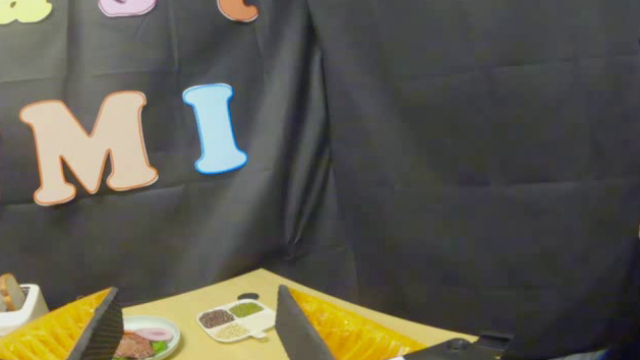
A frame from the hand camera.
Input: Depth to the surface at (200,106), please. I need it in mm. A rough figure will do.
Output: Its depth is about 933mm.
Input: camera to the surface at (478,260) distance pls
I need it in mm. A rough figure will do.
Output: 864mm from the camera.
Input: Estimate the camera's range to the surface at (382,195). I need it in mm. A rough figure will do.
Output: 1053mm.
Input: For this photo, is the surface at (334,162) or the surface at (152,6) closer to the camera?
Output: The surface at (152,6) is closer.
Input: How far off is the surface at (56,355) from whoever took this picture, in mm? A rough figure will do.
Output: 67mm, roughly.
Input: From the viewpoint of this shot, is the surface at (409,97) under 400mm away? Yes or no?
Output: No.
